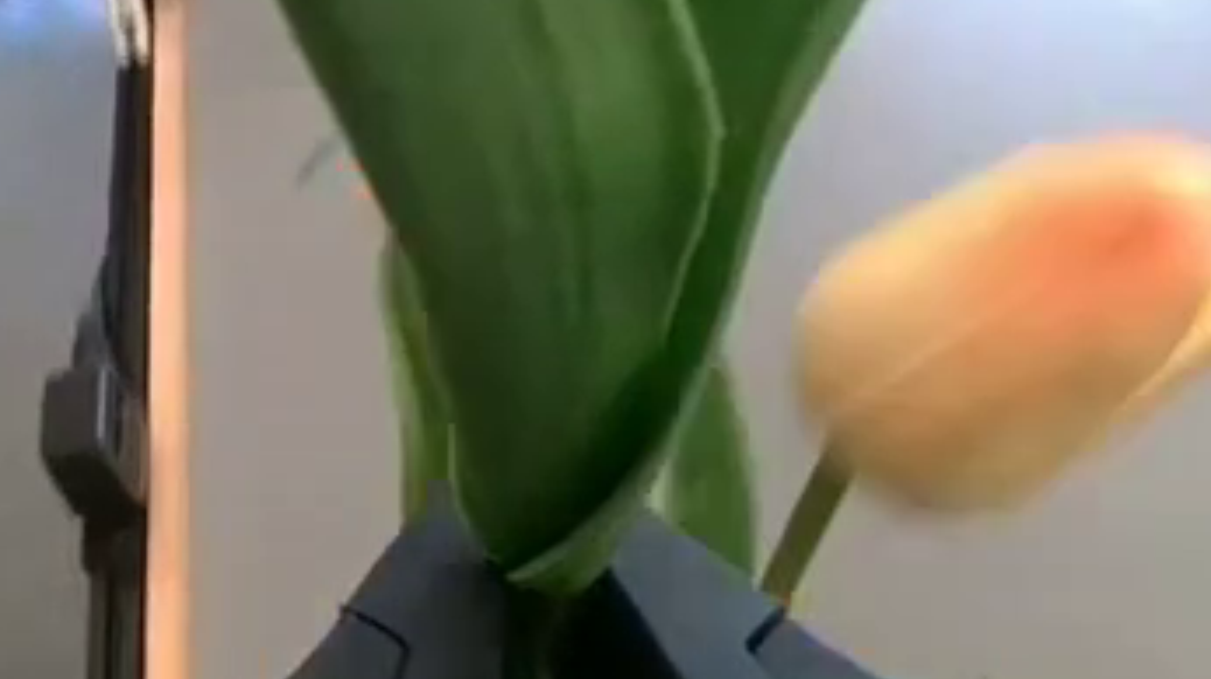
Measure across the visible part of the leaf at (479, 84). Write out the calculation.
True size ~ 2.3 cm
Edge pixels: (348, 133), (683, 10)
Size in pixels = sqrt((683 - 348)**2 + (133 - 10)**2) = 357 px
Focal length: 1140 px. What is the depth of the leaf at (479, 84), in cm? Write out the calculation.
Depth = focal length * true size / size in pixels = 1140 * 2.3 / 357 = 7.3 cm
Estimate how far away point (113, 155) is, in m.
0.64
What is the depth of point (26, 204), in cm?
197.2
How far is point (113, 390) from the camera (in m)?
0.46
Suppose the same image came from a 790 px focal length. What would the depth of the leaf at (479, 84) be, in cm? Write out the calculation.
Depth = focal length * true size / size in pixels = 790 * 2.3 / 357 = 5.1 cm
